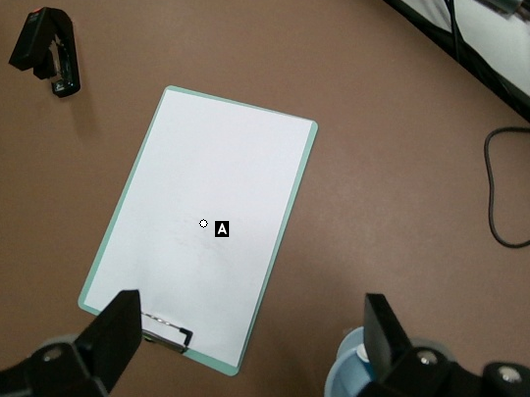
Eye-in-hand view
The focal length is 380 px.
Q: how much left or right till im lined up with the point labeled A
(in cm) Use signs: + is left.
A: 8.1
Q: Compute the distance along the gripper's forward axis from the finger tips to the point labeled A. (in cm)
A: 29.8
